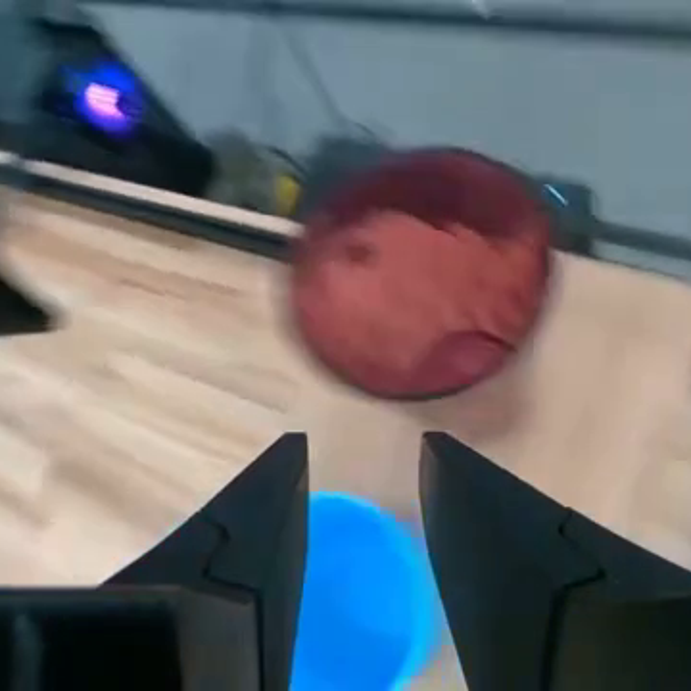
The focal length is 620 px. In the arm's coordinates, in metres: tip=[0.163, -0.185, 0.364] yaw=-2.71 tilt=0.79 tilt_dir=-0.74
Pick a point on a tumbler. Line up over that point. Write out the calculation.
Tumbler: pixel (361, 599)
Where the gripper would land: (525, 547)
Error right in the picture ≈ -0.048 m
Error up in the picture ≈ -0.028 m
Picture right, in the arm's axes = (cos(yaw), sin(yaw)) = (cos(-2.71), sin(-2.71)) = (-0.908, -0.418)
Picture up, in the arm's axes = (-sin(yaw), cos(yaw)) = (0.418, -0.908)
Move = error right * picture right + error up * picture up = -0.048 * (-0.908, -0.418) + (-0.028) * (0.418, -0.908) = (0.032, 0.045) m
Goal = tip + move = (0.163, -0.185) + (0.032, 0.045) = (0.195, -0.140) m
Distance to move = sqrt(0.032^2 + 0.045^2) = 0.055 m
Lined up before the move (within 0.02 m)? 0.055 >= 0.02, so no
